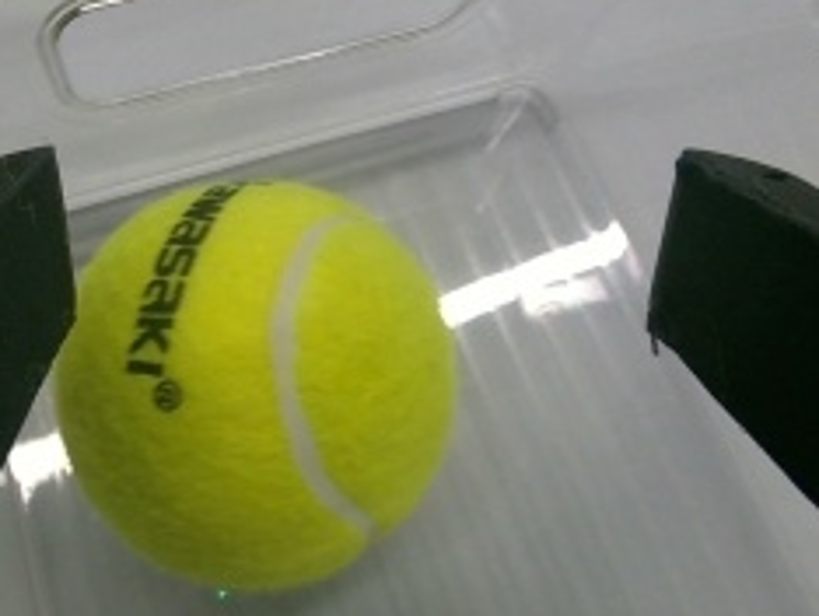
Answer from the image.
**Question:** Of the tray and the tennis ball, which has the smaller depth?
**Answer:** The tennis ball.

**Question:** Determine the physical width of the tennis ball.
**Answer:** 6.2 cm.

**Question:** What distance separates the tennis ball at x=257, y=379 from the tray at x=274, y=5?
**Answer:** 13.0 cm.

